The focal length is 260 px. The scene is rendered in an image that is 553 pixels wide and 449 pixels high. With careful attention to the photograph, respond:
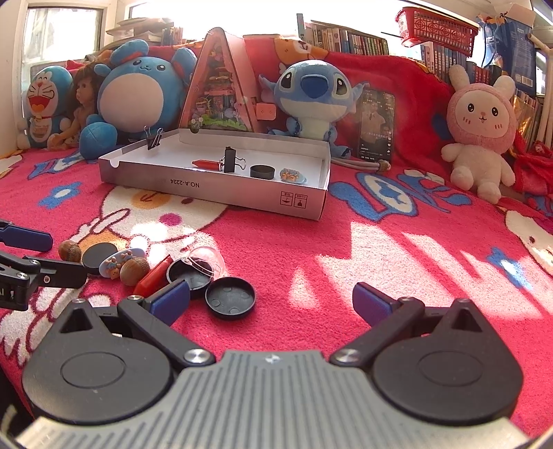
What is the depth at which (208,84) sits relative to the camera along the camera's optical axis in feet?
1.498

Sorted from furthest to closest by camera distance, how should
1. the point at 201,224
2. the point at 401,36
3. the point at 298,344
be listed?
the point at 401,36, the point at 201,224, the point at 298,344

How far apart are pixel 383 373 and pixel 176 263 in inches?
6.39

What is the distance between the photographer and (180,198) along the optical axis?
28.2 centimetres

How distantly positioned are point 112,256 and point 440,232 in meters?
0.335

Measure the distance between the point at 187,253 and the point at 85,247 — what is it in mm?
101

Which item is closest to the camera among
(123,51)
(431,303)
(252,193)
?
(431,303)

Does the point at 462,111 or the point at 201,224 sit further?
the point at 462,111

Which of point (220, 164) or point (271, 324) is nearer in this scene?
point (271, 324)

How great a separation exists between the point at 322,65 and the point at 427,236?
34.2 centimetres

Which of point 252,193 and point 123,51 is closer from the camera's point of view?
point 252,193

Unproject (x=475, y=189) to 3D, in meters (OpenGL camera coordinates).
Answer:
(0.396, 0.060, -0.390)

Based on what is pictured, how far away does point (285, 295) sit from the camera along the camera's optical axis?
6.92 inches

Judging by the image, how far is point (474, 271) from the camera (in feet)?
0.648

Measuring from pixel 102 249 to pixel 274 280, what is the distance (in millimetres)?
145

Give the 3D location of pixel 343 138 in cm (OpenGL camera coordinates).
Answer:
(14.5, 17.2, -50.8)

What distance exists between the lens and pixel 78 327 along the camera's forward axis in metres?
0.066

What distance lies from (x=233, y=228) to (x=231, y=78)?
1.144 feet

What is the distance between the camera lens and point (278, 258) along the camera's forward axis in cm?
21.0

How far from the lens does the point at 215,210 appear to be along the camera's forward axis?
26.7cm

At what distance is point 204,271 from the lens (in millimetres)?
174

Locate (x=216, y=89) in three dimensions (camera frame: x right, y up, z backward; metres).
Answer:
(-0.113, 0.260, -0.456)

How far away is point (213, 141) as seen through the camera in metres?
0.478
